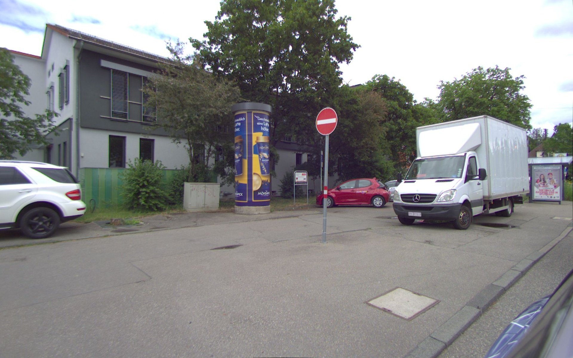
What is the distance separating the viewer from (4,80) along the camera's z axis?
8.32 meters

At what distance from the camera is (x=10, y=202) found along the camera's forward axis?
6.70 meters

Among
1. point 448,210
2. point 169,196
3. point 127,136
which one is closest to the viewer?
point 448,210

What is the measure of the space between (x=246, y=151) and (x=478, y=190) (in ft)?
25.7

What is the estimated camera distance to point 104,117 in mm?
14835

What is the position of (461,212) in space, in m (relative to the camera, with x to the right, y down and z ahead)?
(5.03, 1.01, 8.32)

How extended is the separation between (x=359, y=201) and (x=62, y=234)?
12076 mm

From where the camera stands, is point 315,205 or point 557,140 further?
point 557,140

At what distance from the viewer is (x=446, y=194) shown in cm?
824

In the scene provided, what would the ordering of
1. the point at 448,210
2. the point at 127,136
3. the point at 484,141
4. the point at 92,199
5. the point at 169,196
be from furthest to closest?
the point at 127,136, the point at 169,196, the point at 92,199, the point at 484,141, the point at 448,210

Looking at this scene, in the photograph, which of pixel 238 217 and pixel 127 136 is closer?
pixel 238 217

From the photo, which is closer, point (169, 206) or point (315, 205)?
point (169, 206)

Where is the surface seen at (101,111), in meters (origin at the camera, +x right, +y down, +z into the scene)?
(-9.00, -3.09, 14.74)

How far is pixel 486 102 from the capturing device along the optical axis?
1586 inches

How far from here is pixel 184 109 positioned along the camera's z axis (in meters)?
10.8

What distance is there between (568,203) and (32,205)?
24.1 m

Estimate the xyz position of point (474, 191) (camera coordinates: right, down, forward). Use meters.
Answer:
(5.66, 0.45, 8.72)

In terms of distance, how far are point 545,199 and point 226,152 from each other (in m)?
18.8

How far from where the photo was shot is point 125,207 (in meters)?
12.0

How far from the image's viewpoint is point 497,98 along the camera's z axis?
39.7 m

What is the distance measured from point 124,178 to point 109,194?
5.95 feet

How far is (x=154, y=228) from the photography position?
8443 millimetres

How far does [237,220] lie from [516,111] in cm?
4630
